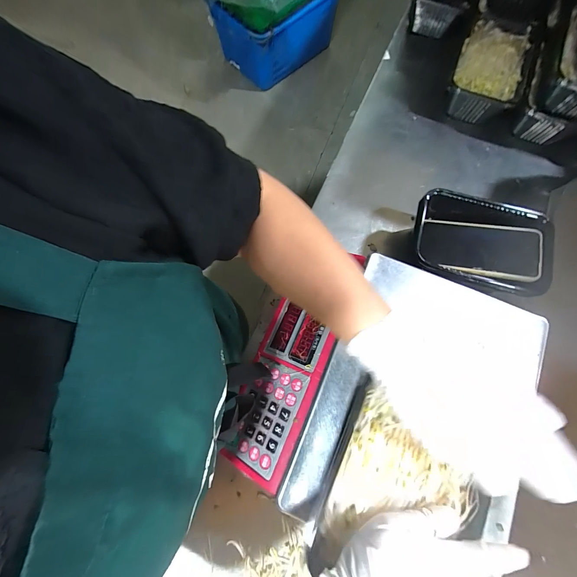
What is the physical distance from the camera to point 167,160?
183 mm

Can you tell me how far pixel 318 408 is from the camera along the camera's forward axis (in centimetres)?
30.4

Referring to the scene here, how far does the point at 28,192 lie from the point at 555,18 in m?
0.833

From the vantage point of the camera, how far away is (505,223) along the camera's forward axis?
40.4 centimetres

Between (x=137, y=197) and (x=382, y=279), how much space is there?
10.59 inches

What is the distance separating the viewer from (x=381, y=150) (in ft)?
1.667

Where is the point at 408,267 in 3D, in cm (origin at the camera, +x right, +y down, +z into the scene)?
(14.7, -2.6, 34.4)

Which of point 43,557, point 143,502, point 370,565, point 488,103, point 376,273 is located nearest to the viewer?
point 43,557

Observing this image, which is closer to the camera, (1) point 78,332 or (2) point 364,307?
(1) point 78,332

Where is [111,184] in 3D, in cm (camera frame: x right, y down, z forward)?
(-9.7, -5.7, 15.4)

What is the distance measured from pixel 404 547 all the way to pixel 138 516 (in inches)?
7.24

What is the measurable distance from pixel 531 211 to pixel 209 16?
72.32 inches

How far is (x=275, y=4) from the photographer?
110.7cm

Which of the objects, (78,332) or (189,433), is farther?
(189,433)

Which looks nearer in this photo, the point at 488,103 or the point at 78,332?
the point at 78,332

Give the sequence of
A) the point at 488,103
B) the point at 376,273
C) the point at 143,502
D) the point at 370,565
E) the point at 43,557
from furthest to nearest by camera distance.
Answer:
the point at 488,103, the point at 376,273, the point at 370,565, the point at 143,502, the point at 43,557

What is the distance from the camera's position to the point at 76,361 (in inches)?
5.49

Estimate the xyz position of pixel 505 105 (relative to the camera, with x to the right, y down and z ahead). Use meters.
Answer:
(0.361, -0.304, 0.468)

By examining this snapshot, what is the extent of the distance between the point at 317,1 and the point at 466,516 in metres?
1.715

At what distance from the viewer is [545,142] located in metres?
0.499

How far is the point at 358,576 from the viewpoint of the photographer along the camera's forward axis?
0.178 meters

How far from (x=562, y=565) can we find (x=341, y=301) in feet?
0.971

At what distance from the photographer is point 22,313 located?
4.98 inches
